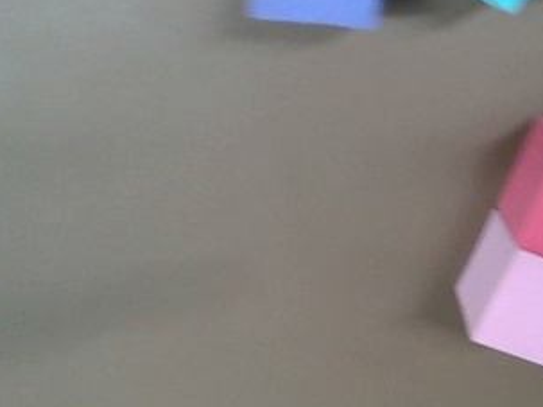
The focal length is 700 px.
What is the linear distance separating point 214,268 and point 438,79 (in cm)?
18.1

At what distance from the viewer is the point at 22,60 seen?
41.5 cm

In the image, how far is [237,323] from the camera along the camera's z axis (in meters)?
0.458

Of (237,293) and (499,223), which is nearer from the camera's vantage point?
(499,223)

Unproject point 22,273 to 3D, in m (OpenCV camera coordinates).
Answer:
(-0.157, 0.044, 0.465)

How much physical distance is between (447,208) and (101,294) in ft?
0.746

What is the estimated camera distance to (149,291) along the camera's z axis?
1.503 feet

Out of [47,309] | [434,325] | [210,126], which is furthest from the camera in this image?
[47,309]

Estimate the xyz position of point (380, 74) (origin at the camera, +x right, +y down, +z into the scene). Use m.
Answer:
(0.062, -0.073, 0.390)

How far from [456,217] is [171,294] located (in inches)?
7.37

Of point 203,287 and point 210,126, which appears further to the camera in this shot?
point 203,287

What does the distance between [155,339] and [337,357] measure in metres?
0.121

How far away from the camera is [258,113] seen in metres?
0.408

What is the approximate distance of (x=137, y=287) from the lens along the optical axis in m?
0.458

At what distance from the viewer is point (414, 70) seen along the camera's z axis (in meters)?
0.386

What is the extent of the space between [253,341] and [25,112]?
0.650 ft

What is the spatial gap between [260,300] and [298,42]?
165 millimetres

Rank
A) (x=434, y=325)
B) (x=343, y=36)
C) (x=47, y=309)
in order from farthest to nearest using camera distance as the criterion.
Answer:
(x=47, y=309), (x=434, y=325), (x=343, y=36)

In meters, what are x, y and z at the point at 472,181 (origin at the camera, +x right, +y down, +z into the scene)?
(0.120, -0.013, 0.404)

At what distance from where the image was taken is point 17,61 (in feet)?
1.365

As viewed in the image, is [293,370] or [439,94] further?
[293,370]

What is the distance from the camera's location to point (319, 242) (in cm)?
43.1

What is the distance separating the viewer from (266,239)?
435 millimetres
